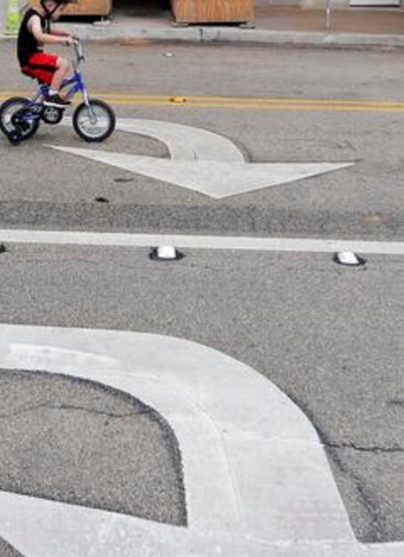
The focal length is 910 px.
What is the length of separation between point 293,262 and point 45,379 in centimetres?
232

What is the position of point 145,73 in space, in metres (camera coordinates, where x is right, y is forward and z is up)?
(-0.78, 12.71, 2.81)

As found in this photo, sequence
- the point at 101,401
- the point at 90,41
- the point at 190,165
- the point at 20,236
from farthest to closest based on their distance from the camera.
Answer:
the point at 90,41, the point at 190,165, the point at 20,236, the point at 101,401

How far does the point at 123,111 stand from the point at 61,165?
2.25 m

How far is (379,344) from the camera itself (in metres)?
4.89

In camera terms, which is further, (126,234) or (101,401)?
(126,234)

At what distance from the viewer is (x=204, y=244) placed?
20.9ft

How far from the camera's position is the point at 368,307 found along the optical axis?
5373 millimetres

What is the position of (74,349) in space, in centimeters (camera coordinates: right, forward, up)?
(-66, 464, -37)

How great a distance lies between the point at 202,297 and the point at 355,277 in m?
1.08

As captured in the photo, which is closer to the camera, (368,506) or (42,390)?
(368,506)

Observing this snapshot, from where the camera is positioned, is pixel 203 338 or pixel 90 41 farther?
pixel 90 41

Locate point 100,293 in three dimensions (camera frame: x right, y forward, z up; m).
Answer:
(-0.61, 5.41, -0.09)

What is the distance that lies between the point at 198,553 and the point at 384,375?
1780mm

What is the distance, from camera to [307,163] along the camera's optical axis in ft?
27.7

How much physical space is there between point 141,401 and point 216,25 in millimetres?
13420

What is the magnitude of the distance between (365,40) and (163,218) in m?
10.2

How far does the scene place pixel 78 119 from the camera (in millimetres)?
8746

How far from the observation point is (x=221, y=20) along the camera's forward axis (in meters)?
16.5

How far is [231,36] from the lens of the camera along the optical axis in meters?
16.1

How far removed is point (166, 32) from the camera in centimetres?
1600

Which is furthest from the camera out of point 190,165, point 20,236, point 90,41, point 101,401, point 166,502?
point 90,41

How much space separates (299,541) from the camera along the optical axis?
3.17 m
